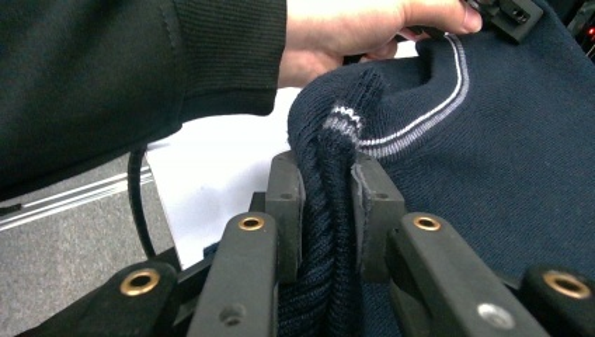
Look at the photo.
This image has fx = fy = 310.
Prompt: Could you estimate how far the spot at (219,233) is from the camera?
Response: About 22.2 cm

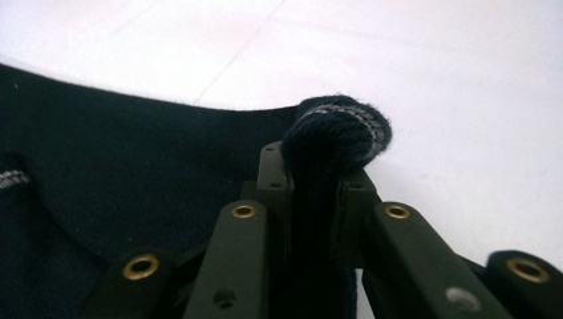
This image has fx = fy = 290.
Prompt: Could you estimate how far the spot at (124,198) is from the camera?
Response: About 13.8 cm

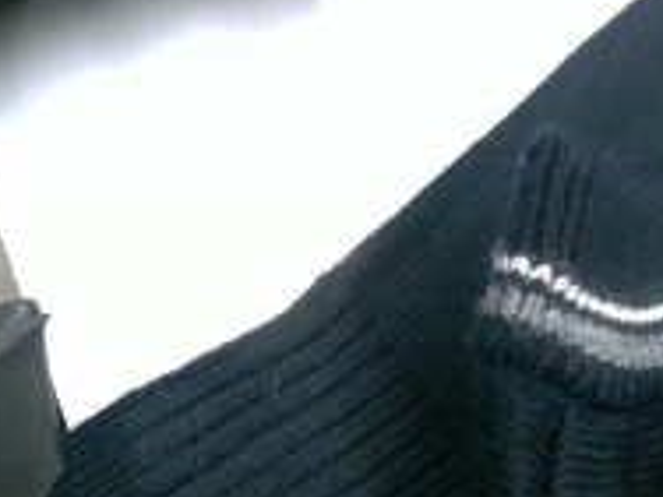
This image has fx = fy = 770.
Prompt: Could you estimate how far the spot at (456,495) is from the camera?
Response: About 8.8 cm

